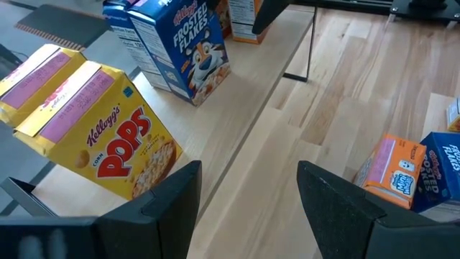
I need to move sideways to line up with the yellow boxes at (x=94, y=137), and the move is 10.6 cm left.
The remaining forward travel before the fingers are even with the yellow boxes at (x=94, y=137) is 5.3 cm.
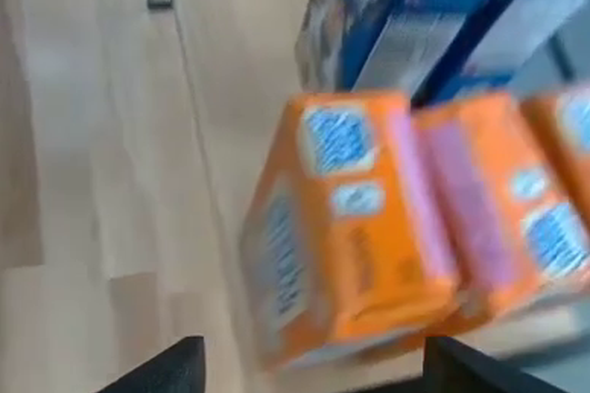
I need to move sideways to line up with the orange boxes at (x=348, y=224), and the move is 1.1 cm right.
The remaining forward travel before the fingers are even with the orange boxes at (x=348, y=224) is 4.1 cm.
